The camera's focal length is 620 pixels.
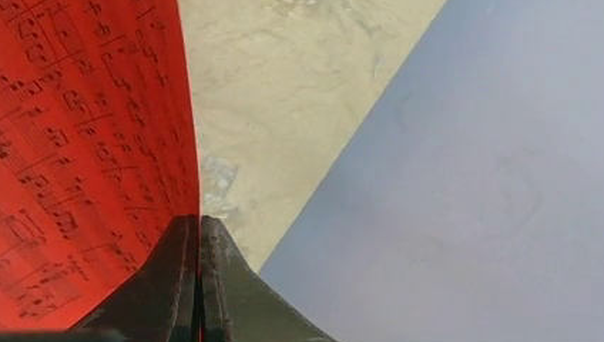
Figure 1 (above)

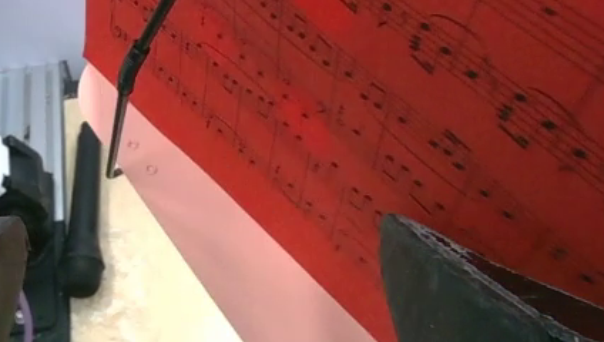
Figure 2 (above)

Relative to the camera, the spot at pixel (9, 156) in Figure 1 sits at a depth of 21 centimeters.
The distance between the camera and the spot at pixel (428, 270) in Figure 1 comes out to 31 centimeters.
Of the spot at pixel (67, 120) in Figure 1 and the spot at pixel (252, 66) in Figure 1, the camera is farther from the spot at pixel (252, 66) in Figure 1.
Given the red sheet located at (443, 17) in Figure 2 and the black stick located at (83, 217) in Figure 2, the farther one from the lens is the black stick.
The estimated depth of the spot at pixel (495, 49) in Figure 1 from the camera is 33 centimeters.
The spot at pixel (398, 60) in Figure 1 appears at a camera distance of 33 centimeters.
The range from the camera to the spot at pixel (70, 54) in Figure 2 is 82 centimeters.
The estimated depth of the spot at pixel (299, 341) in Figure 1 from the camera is 8 centimeters.
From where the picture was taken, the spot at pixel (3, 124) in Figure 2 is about 76 centimeters away.
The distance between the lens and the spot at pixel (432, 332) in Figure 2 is 12 centimeters.
